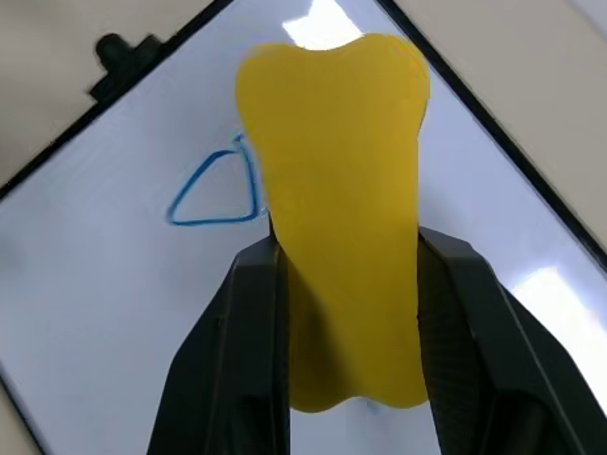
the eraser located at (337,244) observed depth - 90 mm
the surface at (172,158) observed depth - 199 mm
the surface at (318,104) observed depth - 92 mm
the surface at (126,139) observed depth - 202 mm
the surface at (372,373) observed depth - 95 mm
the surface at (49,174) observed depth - 206 mm
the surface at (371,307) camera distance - 92 mm
